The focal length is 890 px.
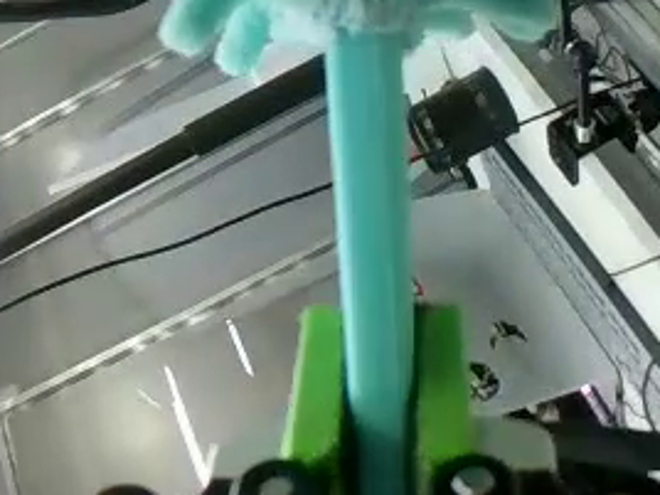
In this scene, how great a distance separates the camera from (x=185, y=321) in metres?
3.30

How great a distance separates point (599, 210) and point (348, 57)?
70.9cm

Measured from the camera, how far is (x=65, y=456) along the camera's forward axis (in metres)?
3.06

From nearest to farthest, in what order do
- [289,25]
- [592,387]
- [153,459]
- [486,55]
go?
1. [289,25]
2. [486,55]
3. [592,387]
4. [153,459]

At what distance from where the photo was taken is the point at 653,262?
716 mm

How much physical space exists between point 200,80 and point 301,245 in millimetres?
970

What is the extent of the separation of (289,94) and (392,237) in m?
0.47

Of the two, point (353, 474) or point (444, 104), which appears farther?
point (444, 104)

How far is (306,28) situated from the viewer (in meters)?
0.11

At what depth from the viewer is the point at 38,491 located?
3.01 metres

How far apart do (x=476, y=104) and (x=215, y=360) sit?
8.121 ft

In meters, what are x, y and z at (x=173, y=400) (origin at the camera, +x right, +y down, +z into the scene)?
(-0.564, 0.559, 3.163)

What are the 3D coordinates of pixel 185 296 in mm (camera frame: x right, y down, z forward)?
(-547, 192, 3352)

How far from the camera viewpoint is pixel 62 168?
367.8 cm

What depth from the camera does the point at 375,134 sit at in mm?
116

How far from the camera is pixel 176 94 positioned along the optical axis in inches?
150.91

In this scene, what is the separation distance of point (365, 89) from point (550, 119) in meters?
0.69

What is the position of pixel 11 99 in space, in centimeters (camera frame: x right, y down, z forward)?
(-148.8, -66.1, 391.3)

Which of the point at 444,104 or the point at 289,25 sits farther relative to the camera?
the point at 444,104

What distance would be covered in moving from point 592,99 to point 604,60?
95 mm

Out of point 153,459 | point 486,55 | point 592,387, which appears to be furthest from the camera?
point 153,459

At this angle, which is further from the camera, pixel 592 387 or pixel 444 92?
pixel 592 387

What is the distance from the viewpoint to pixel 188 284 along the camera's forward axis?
337.4 centimetres
